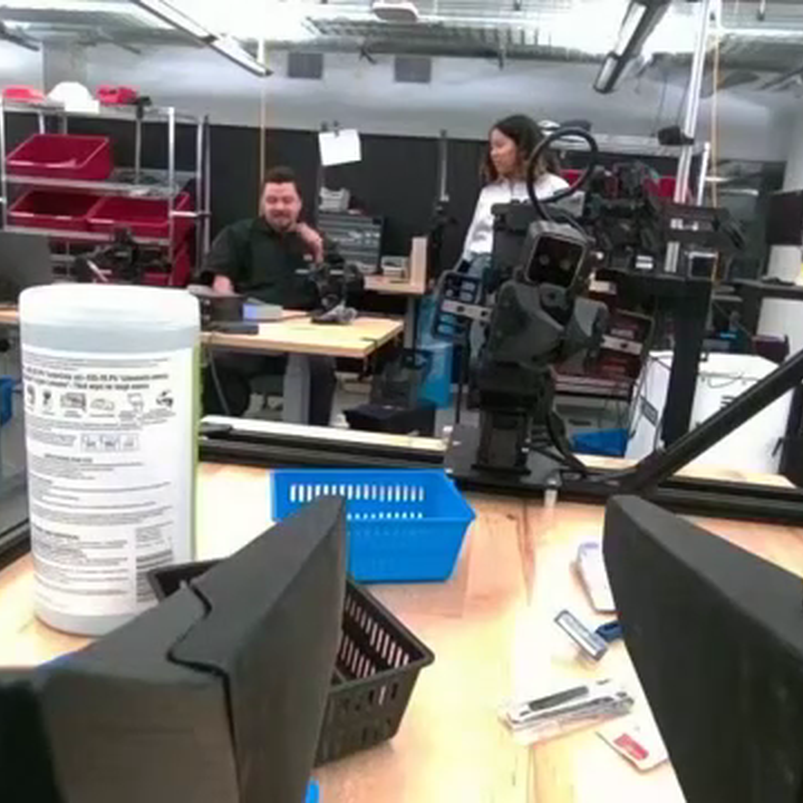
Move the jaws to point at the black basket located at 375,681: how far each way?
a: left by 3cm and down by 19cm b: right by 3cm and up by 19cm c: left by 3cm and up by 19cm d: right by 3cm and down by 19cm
a: left by 3cm and down by 19cm
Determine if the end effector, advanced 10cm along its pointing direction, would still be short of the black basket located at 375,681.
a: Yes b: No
a: Yes
